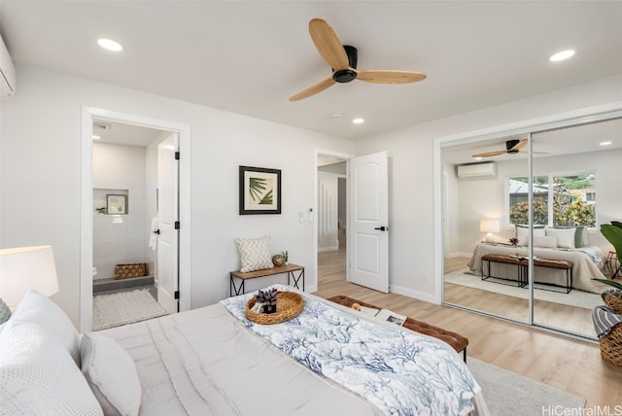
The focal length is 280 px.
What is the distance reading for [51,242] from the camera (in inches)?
98.6

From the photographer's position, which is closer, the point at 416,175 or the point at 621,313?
the point at 621,313

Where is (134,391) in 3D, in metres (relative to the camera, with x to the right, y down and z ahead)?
(-0.65, 0.67, 1.04)

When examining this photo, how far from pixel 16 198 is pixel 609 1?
4.46 meters

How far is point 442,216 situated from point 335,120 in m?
1.97

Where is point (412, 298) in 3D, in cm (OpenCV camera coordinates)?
(147, 131, 412)

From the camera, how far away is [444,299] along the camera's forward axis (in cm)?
390

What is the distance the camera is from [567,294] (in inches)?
121

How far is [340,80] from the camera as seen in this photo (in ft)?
7.07

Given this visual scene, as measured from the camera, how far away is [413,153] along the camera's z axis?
4184 millimetres

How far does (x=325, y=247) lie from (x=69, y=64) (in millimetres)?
6992

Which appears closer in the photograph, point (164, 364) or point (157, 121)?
point (164, 364)

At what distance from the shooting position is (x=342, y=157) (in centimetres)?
492

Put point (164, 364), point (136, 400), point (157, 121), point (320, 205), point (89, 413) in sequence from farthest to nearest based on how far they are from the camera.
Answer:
1. point (320, 205)
2. point (157, 121)
3. point (164, 364)
4. point (136, 400)
5. point (89, 413)

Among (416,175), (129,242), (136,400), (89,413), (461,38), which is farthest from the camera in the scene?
(129,242)

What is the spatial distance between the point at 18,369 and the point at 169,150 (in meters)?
3.19

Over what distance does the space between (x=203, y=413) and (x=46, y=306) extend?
853 mm

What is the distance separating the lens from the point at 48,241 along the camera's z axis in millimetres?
2488

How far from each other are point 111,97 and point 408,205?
3856mm

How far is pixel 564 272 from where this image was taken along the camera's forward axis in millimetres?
3064

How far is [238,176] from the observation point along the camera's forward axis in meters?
3.67

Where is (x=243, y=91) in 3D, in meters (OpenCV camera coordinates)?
(-0.71, -1.22, 2.98)

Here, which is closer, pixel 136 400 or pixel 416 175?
pixel 136 400
